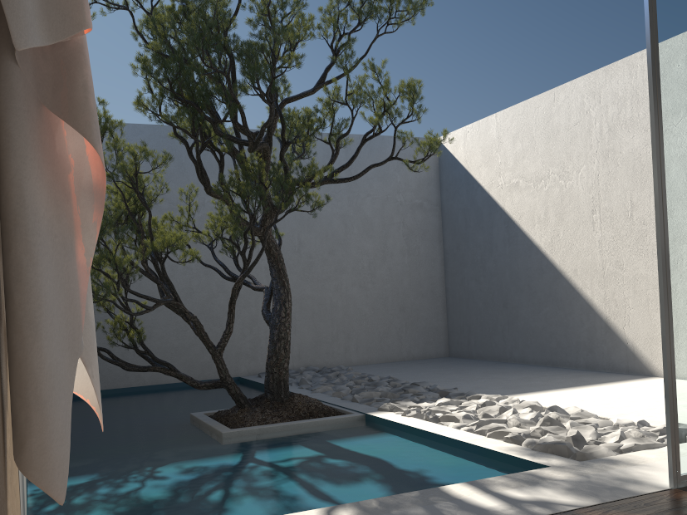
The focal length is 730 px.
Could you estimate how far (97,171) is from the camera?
1.28 m

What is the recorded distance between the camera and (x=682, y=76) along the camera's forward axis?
293 centimetres

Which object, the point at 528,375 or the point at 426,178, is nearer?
the point at 528,375

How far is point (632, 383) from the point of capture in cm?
579

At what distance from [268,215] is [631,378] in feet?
11.0

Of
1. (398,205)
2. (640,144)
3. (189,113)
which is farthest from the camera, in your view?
(398,205)

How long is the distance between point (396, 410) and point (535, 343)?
3.04m

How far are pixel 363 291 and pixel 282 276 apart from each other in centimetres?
351

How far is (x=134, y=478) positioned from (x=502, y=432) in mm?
1940

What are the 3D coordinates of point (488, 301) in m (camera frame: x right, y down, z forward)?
(1.66, 0.51, 8.35)

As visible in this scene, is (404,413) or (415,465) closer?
(415,465)

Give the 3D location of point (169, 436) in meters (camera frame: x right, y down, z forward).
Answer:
(-1.16, 1.19, 4.85)

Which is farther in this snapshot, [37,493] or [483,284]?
[483,284]

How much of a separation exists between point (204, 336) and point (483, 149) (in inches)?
181

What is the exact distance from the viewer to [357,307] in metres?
8.71

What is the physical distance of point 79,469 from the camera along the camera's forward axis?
156 inches

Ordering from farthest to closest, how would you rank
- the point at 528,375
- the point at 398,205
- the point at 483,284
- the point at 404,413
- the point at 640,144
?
the point at 398,205
the point at 483,284
the point at 528,375
the point at 640,144
the point at 404,413

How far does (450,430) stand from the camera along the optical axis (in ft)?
13.9

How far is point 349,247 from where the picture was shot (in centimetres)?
873

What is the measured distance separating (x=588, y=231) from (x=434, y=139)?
2.80 m

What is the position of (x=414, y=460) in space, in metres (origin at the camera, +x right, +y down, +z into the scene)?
(0.36, 1.04, 3.72)

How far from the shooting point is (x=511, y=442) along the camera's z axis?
377cm

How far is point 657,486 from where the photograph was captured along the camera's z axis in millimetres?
2804
